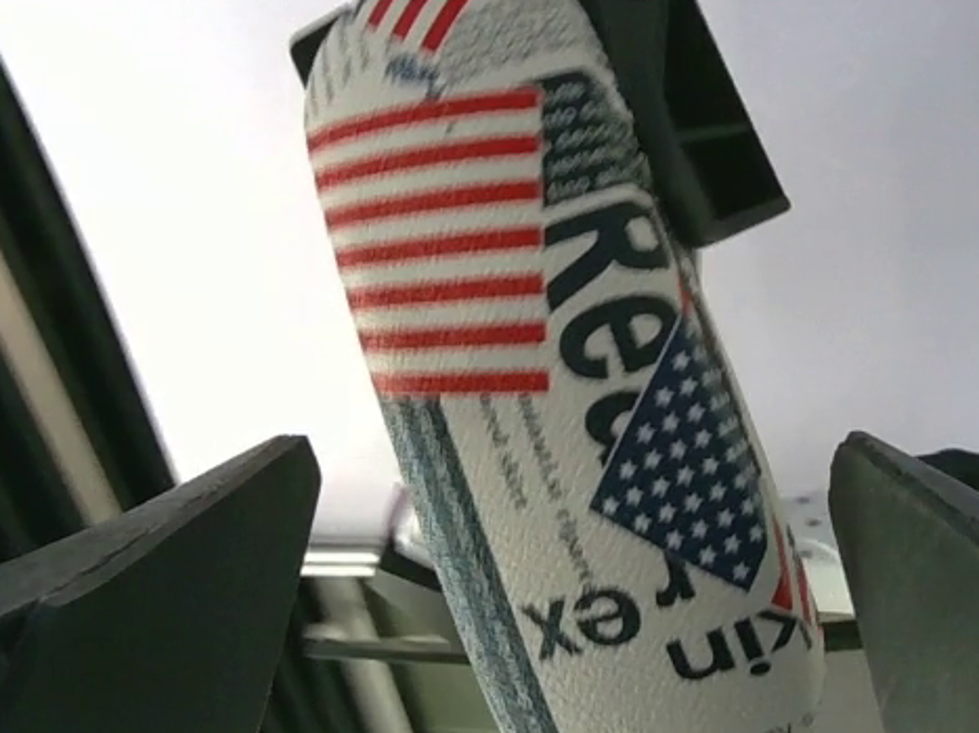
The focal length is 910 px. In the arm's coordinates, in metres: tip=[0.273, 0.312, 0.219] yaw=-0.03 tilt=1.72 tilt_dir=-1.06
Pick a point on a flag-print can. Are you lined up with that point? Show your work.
Flag-print can: at (575, 440)
Spot straight below the gripper: (569, 446)
Offset right in the image ≈ -0.004 m
Offset up in the image ≈ 0.000 m
Image right, in the arm's axes = (cos(yaw), sin(yaw)) = (cos(-0.03), sin(-0.03)) = (1.000, -0.030)
Image up, in the arm's axes = (-sin(yaw), cos(yaw)) = (0.030, 1.000)
Move = offset right · image right + offset up · image up = -0.004 · (1.000, -0.030) + 0.000 · (0.030, 1.000) = (-0.004, 0.000) m
Target = tip + move = (0.273, 0.312) + (-0.004, 0.000) = (0.269, 0.312) m
Length of the move = √((-0.004)² + 0.000²) = 0.004 m
Lined up (within 0.02 m)? 0.004 < 0.02, so yes
